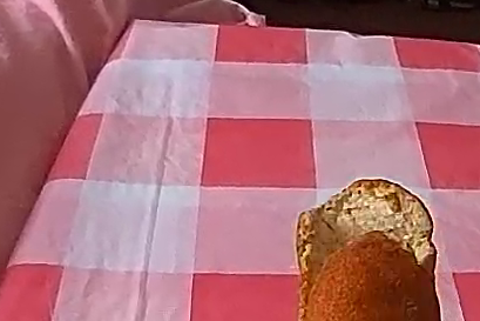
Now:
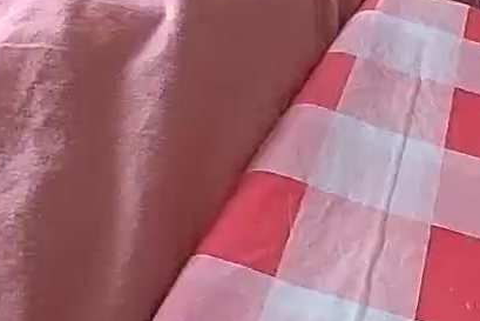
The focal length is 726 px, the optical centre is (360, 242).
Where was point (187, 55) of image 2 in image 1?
out of view
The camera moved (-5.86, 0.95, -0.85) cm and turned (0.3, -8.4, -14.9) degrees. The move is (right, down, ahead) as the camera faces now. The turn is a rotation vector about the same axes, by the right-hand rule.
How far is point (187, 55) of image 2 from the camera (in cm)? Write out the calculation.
Same point in image 1: out of view, so can't triangulate
Depth ≈ 30.8 cm
